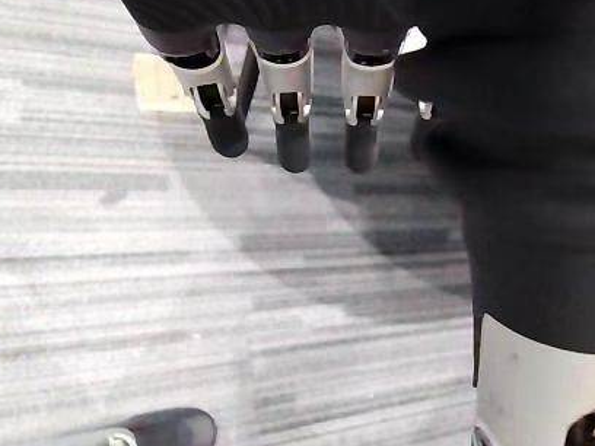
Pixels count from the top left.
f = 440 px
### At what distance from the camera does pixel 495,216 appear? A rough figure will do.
6 cm

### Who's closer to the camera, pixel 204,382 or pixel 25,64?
pixel 204,382

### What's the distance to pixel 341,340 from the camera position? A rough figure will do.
63 cm

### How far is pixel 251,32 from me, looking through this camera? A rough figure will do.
12 cm

